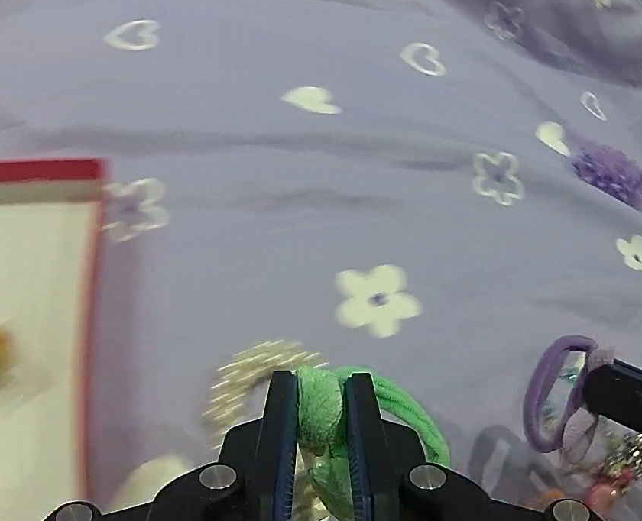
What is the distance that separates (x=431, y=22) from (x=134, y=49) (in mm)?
278

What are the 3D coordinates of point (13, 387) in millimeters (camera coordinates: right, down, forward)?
(-136, 56, 171)

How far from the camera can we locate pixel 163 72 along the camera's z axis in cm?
29.5

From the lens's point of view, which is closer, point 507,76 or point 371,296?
point 371,296

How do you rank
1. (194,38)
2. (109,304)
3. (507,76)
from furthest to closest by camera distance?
(507,76)
(194,38)
(109,304)

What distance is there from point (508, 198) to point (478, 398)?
0.159 m

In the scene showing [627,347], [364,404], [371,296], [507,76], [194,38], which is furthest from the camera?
[507,76]

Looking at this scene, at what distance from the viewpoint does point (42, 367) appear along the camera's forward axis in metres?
0.181

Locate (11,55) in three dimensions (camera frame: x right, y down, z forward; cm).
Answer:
(-22.7, -15.2, 26.9)

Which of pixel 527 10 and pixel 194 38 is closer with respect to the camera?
pixel 194 38

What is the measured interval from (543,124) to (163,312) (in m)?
0.382

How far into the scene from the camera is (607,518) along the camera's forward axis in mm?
184

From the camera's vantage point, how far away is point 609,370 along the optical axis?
0.495ft

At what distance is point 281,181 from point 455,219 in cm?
11.1

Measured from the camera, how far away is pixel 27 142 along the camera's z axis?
253mm

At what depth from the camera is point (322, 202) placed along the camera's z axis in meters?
0.271

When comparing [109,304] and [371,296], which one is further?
[371,296]

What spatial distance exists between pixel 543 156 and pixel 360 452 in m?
0.373

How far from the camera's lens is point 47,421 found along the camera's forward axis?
0.168 m

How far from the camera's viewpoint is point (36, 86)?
0.879 feet

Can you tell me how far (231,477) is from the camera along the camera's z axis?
0.254 ft

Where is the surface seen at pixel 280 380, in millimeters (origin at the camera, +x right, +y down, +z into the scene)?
(-10, 30, 114)

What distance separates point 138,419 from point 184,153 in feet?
0.521
